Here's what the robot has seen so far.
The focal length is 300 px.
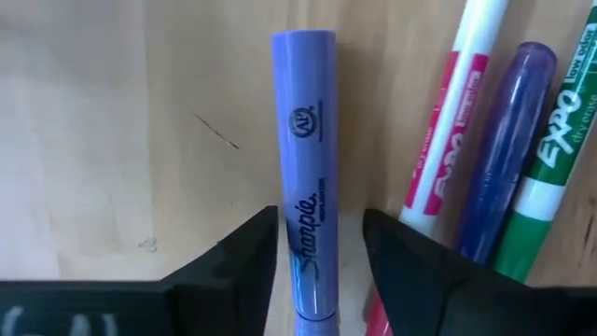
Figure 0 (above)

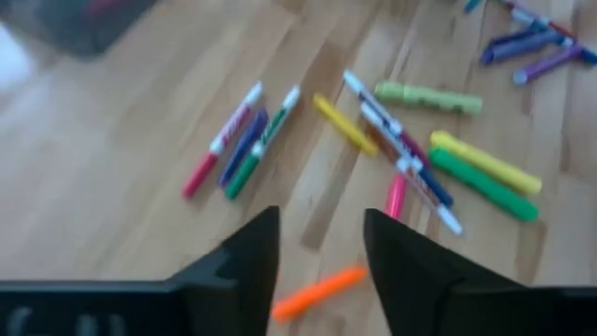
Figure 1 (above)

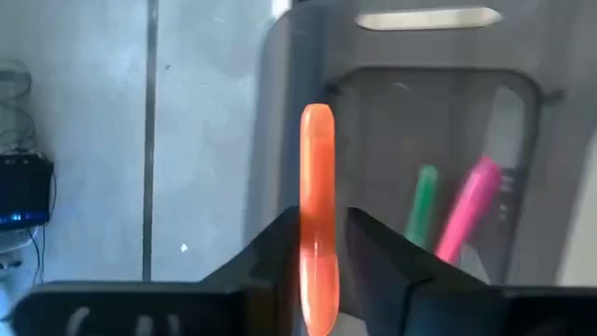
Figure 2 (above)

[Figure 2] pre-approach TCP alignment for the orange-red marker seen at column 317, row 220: Left by 0.5 cm / up by 0.7 cm
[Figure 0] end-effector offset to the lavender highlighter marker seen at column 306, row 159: Left by 0.9 cm / up by 3.1 cm / back by 2.2 cm
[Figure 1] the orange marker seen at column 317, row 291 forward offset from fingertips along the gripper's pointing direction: 10.6 cm
